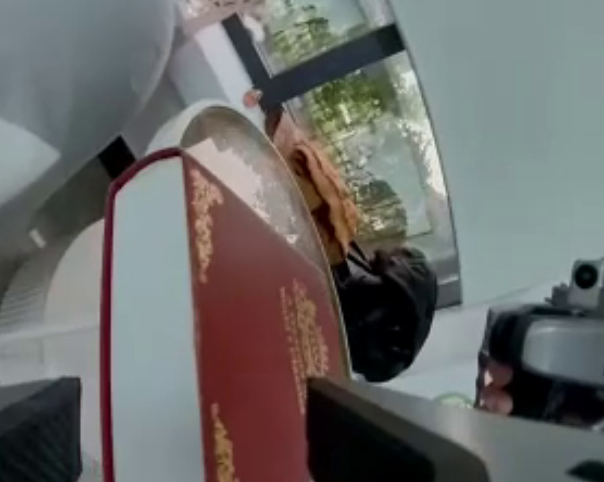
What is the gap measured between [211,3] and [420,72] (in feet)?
1.698

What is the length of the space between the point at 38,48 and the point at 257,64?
0.716 m

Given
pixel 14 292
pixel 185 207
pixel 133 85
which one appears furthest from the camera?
pixel 14 292

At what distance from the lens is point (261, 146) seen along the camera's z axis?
1.803 feet

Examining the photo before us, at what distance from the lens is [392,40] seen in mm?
774

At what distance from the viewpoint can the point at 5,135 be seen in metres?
0.196

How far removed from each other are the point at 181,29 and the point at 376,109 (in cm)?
76.2

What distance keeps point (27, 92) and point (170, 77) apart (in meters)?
0.444

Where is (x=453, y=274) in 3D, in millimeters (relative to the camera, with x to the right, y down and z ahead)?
(546, 120, 1206)

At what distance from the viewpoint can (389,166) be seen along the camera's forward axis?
1243 millimetres

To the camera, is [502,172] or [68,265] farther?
[502,172]

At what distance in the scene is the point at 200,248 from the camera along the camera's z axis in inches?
4.97

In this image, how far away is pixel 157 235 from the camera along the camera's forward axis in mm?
122

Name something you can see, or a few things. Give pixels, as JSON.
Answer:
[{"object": "book", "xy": [233, 363]}]

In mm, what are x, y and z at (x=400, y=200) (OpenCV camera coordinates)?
(387, -153, 1312)

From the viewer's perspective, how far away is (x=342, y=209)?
0.836 m

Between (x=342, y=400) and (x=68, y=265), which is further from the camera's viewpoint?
(x=68, y=265)

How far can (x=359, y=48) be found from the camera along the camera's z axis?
2.592 ft
